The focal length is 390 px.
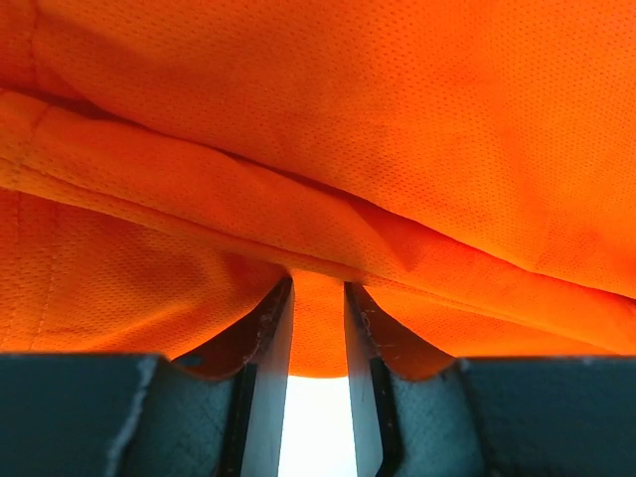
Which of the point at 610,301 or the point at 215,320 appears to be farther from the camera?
the point at 610,301

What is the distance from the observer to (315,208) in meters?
0.123

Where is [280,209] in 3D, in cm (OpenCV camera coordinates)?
(-1.3, -1.0, 11.7)

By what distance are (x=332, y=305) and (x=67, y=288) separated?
0.089 meters

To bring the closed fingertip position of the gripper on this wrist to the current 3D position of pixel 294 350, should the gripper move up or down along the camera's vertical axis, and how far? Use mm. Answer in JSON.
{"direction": "down", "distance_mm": 27}

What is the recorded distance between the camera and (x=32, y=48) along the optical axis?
8.8 centimetres

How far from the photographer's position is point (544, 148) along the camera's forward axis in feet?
0.446

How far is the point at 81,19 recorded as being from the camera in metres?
0.087

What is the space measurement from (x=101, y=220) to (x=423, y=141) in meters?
0.101

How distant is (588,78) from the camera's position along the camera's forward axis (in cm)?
12.1

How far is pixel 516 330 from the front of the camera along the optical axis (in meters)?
0.182

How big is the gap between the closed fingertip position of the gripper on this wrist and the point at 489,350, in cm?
9.3

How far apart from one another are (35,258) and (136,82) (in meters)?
0.057

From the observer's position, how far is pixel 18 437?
2.8cm

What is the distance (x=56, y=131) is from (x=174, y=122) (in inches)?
1.10

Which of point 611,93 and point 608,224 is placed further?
point 608,224

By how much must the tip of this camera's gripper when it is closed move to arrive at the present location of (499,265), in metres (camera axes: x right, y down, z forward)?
(0.079, -0.007, 0.016)

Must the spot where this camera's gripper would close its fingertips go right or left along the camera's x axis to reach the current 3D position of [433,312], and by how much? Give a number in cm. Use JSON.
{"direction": "right", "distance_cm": 5.0}

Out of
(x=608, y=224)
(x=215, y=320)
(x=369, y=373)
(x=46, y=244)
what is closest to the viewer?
(x=369, y=373)

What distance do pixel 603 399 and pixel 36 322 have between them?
0.448 ft

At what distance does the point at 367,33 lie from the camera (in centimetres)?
10.0

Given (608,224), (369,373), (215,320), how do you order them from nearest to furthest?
(369,373) → (215,320) → (608,224)

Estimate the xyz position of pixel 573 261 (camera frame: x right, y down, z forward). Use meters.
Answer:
(0.113, 0.009, 0.170)

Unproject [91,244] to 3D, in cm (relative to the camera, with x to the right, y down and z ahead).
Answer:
(-6.9, 0.1, 11.2)

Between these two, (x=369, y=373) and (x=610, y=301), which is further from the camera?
(x=610, y=301)

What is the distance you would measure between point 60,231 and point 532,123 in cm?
15.3

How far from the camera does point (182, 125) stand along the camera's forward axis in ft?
0.345
